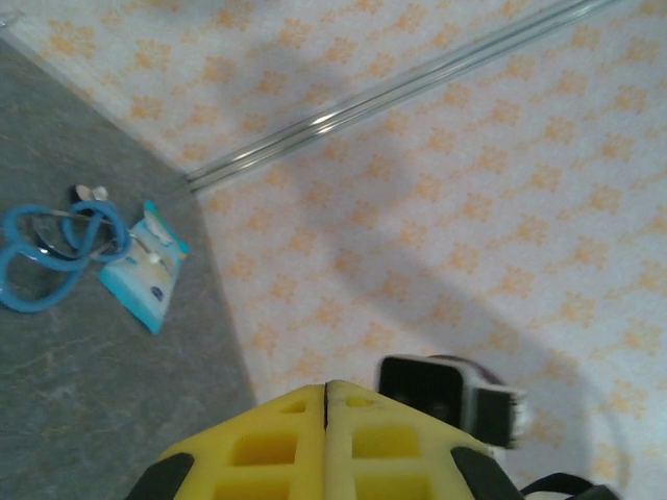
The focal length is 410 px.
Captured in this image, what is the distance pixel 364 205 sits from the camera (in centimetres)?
75.1

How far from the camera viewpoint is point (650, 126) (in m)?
0.68

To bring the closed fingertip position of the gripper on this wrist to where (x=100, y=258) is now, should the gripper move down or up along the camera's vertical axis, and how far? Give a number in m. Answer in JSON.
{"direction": "up", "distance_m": 0.027}

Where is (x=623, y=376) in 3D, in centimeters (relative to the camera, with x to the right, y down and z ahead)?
(43.6, 18.6, 59.9)

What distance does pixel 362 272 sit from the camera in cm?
72.1

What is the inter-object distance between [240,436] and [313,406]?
0.049 ft

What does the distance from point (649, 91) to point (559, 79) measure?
142 mm

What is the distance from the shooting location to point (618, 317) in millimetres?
619

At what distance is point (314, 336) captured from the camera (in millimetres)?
710

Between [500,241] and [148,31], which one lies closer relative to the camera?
[148,31]

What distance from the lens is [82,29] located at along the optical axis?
0.48 meters

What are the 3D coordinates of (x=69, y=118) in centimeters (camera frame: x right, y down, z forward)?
(-30.7, -15.7, 48.1)

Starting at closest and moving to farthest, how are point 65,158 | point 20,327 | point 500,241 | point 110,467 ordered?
point 20,327 → point 110,467 → point 65,158 → point 500,241

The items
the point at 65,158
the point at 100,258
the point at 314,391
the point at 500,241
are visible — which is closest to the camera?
the point at 314,391

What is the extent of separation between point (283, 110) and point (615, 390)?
2.285 feet

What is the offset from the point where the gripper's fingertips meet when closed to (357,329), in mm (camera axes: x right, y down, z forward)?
(49, 99, 604)

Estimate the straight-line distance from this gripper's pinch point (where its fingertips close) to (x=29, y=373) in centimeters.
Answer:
30.7

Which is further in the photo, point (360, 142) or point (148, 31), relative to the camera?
point (360, 142)

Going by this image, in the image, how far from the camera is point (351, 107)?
77.4 cm

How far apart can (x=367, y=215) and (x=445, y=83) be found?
29.5cm

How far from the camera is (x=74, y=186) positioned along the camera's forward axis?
0.44 m

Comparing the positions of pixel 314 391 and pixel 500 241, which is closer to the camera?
pixel 314 391

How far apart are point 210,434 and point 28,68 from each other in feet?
1.76

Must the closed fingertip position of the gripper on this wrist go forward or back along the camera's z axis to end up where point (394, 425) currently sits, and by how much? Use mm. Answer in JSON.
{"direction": "back", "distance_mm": 23}

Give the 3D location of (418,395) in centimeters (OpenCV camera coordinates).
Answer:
(4.0, 6.4, 18.2)

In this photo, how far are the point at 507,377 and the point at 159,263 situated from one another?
0.54 metres

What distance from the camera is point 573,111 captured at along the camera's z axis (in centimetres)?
71.1
